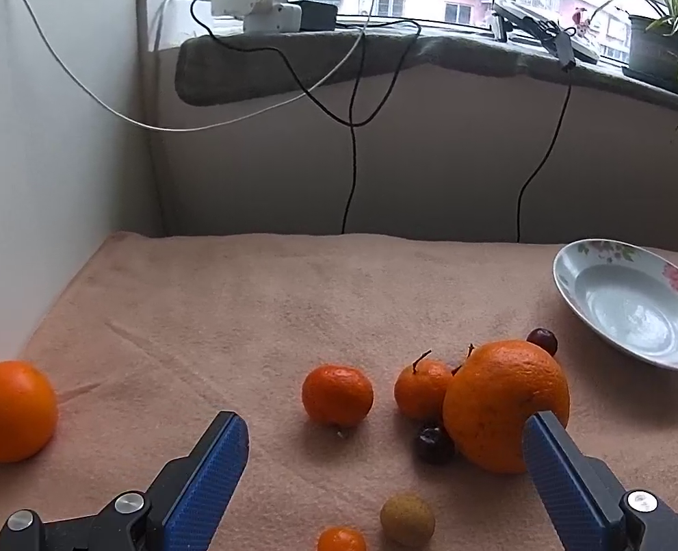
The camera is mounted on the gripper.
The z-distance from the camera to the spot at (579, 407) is 24 cm.
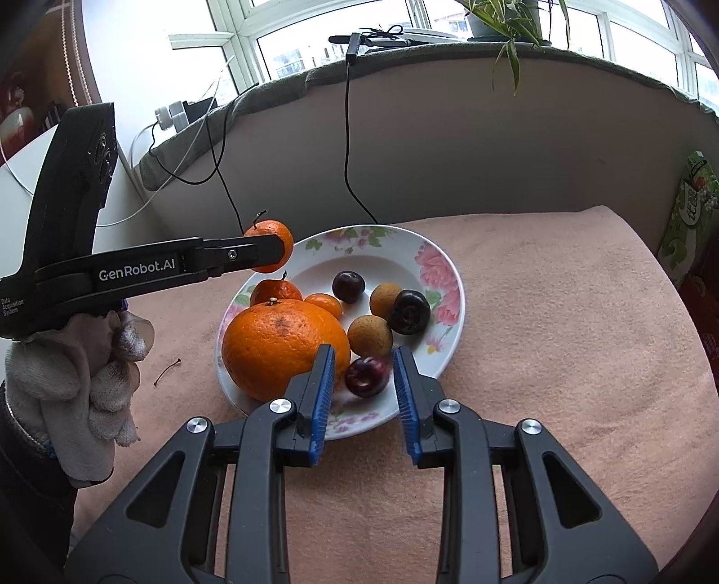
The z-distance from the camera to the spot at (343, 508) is 11 cm.
